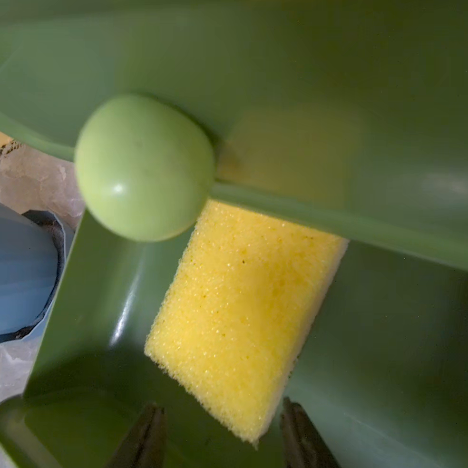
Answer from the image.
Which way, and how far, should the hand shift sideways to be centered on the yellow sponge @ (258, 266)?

17 mm right

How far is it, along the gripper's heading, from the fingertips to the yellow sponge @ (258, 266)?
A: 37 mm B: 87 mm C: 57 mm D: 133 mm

C: 57 mm

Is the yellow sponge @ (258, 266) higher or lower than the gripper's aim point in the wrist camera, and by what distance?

15 mm up

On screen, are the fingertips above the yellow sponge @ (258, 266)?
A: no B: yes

A: no

